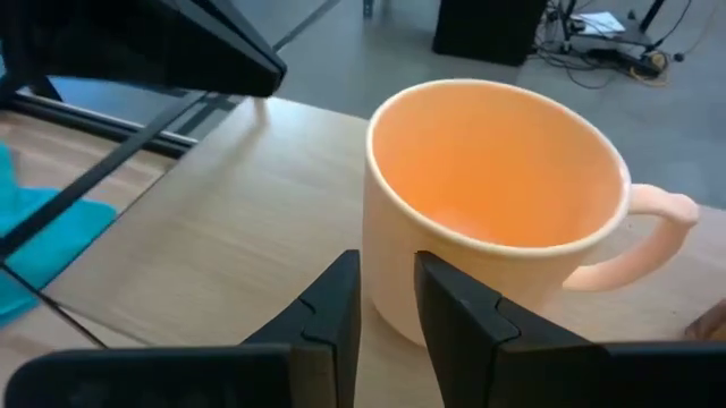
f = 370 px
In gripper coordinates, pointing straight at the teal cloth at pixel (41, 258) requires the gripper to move down.
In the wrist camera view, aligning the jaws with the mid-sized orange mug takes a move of 5.1 cm right and 0.3 cm up.
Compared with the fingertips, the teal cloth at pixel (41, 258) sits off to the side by 30.7 cm left.
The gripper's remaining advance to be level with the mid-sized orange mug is 6.0 cm.
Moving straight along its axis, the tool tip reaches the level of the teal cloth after 20.3 cm.
